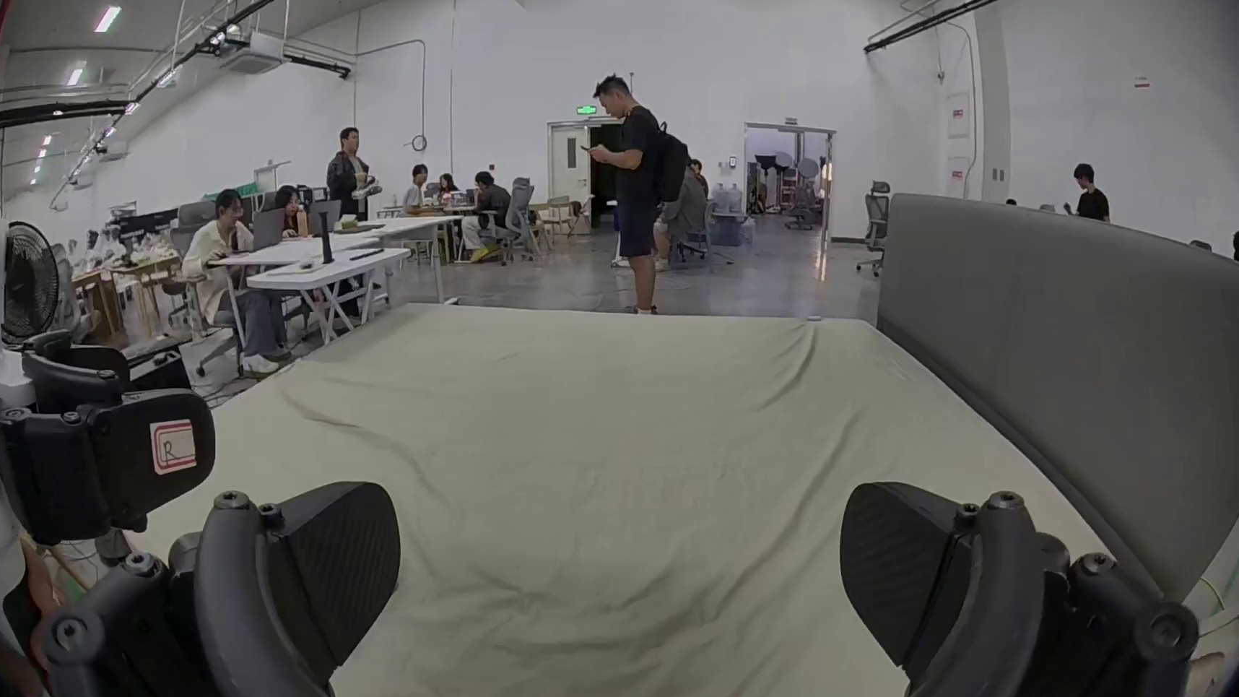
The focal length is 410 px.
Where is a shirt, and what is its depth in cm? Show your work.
Position in the image: (635, 186)
Opposite edges: (635, 205), (643, 107)
Size in pixels = √((643 - 635)² + (205 - 107)²) = 98 px
Actual size ≈ 60.8 cm
Distance = focal length × actual size / size in pixels = 410 × 60.8 / 98 = 254.4 cm
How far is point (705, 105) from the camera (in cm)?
657.2
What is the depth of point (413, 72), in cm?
683.2
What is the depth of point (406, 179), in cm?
743.7
